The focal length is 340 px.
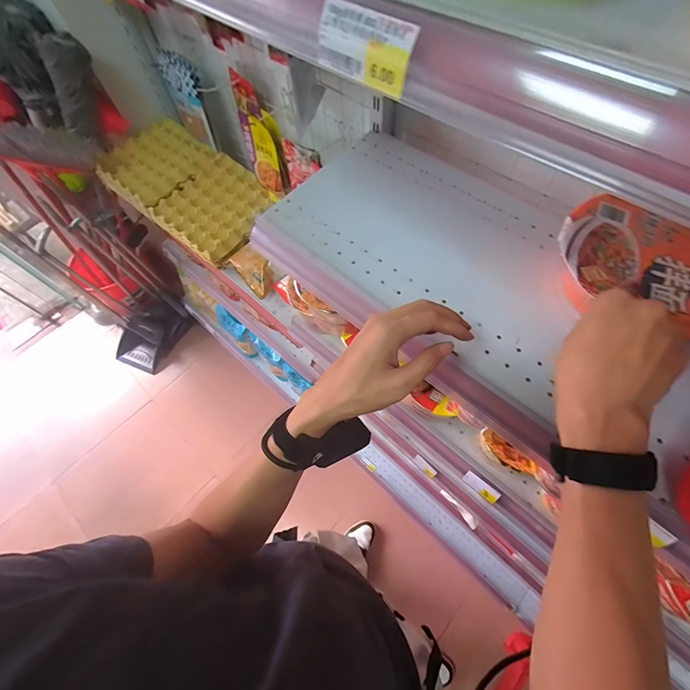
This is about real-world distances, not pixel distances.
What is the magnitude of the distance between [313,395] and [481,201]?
37.4 cm

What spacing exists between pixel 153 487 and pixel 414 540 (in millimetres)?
1052

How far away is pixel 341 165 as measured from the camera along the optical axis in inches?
20.70

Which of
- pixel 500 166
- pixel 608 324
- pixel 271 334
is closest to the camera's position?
pixel 608 324

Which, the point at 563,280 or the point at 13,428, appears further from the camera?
the point at 13,428

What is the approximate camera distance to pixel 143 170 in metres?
0.965

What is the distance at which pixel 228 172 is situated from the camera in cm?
100.7

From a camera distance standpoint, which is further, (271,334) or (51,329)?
(51,329)

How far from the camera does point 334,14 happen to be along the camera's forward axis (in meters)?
0.176

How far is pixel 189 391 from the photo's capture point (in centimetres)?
154.2

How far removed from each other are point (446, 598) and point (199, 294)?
1.454m

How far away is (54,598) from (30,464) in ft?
5.295

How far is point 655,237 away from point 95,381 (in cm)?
195.1

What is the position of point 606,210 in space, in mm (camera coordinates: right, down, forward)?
(291, -150, 379)

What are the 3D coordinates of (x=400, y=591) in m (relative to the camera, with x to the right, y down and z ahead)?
(0.197, 0.867, 1.196)

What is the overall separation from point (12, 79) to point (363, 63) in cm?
127.4

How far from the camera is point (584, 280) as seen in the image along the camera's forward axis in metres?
0.341

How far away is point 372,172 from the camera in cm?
51.3

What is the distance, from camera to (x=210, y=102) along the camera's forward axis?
90.2cm

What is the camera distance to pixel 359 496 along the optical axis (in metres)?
1.309

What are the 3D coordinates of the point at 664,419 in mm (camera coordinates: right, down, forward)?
(319, 74, 339)

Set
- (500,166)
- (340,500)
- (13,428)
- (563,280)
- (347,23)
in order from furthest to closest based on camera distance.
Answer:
(13,428)
(340,500)
(500,166)
(563,280)
(347,23)

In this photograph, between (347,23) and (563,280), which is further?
(563,280)
